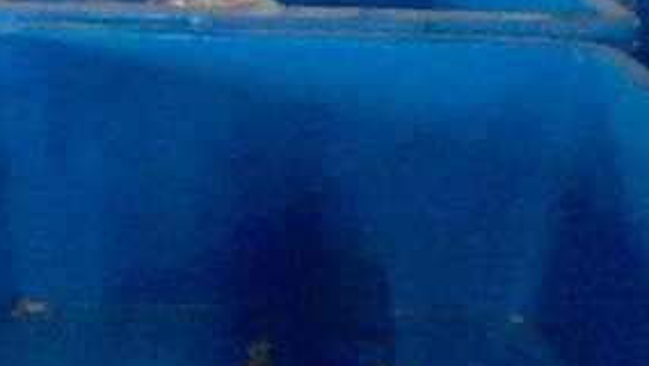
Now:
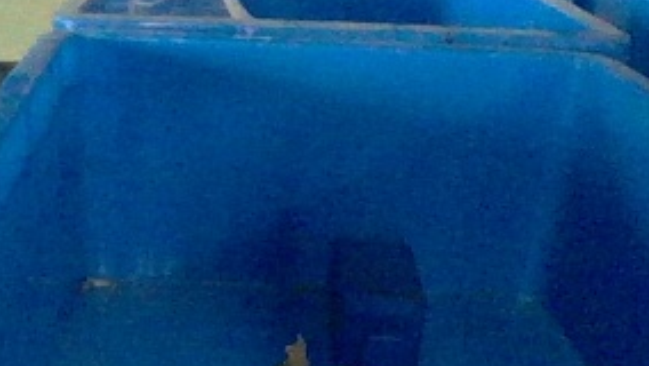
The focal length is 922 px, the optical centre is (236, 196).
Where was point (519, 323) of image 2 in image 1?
[508, 351]
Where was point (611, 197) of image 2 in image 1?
[613, 218]
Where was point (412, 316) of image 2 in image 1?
[380, 359]
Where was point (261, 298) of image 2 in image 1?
[216, 323]
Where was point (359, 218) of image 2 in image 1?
[327, 231]
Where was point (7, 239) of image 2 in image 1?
out of view
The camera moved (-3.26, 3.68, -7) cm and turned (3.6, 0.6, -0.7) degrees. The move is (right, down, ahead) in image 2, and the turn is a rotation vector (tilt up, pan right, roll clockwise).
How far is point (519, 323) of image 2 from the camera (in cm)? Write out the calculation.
Match in image 1: (508, 351)
Lens distortion: small
With the camera's turn undone = (508, 351) rotated by (-3.6, -0.6, 0.7) degrees = (499, 414)
Disparity in y = 414 − 323 = 91 px
Pixels from centre = 414 − 196 = 218 px
Depth = (focal length × move down − pixels from centre × move ahead) ÷ disparity = (922 × 3.68 − 218 × (-7)) ÷ 91 = (3392.96 − (-1526)) ÷ 91 = 4918.96 ÷ 91 = 54.1 cm
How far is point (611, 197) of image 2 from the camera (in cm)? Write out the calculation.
Match in image 1: (613, 218)
Lens distortion: small
With the camera's turn undone = (613, 218) rotated by (-3.6, -0.6, 0.7) degrees = (602, 280)
Disparity in y = 280 − 197 = 83 px
Pixels from centre = 280 − 196 = 84 px
Depth = (focal length × move down − pixels from centre × move ahead) ÷ disparity = (922 × 3.68 − 84 × (-7)) ÷ 83 = (3392.96 − (-588)) ÷ 83 = 3980.96 ÷ 83 = 48.0 cm
